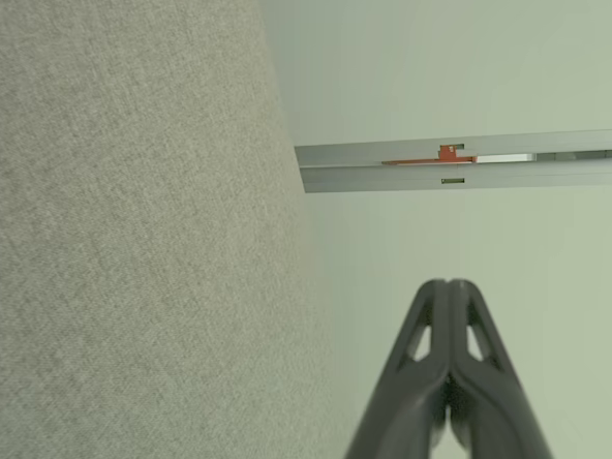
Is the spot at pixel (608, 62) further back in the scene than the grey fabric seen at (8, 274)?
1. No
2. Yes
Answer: 2.
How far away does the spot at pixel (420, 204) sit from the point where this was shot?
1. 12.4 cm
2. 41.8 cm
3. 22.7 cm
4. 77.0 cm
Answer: 4.
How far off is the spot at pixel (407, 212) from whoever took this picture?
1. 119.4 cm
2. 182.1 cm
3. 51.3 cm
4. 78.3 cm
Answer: 4.
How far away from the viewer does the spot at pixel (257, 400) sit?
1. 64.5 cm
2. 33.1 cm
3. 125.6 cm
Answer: 2.
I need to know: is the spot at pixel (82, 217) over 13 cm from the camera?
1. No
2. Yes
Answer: 2.
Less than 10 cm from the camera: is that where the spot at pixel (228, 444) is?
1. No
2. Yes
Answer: 1.
